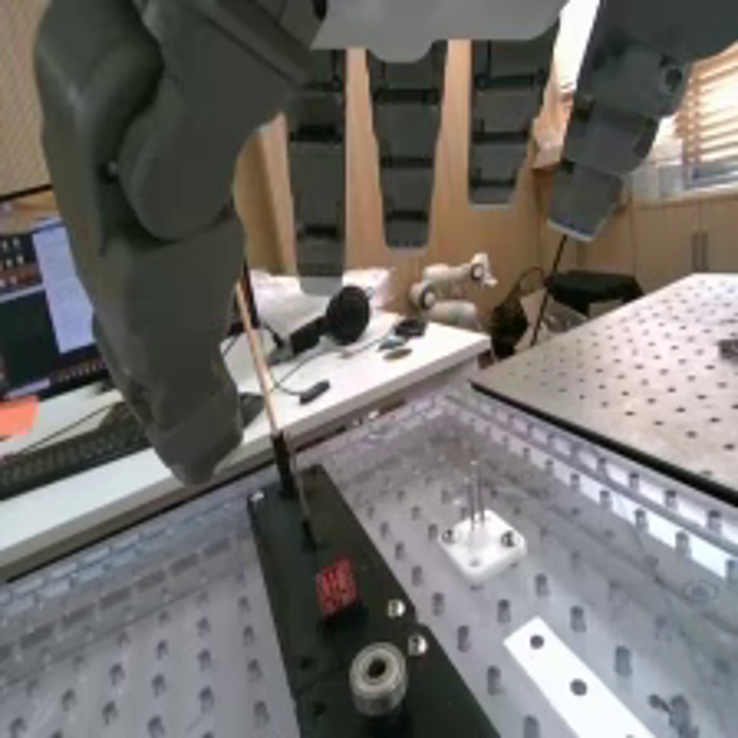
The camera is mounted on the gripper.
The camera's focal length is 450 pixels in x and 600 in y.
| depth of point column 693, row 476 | 27.8 cm |
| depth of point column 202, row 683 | 23.4 cm |
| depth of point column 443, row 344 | 87.9 cm |
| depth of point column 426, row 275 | 266.8 cm |
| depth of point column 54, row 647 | 28.8 cm |
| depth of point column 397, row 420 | 46.1 cm |
